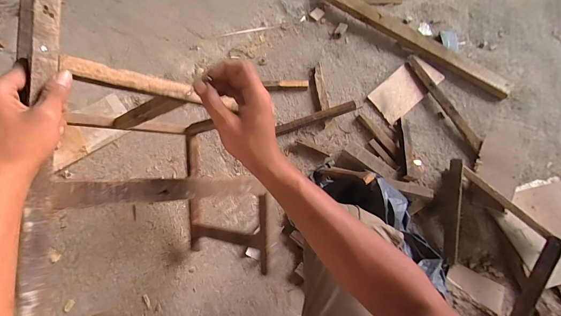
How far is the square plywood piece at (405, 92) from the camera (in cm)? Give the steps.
Opposite edges: (378, 111), (431, 65)
Physical span ≈ 23.8 cm
Span in the image = √((431 - 378)² + (111 - 65)²) = 70 px
Focal length ≈ 300 px
Depth = focal length × physical span / span in the image = 300 × 23.8 / 70 = 102.0 cm
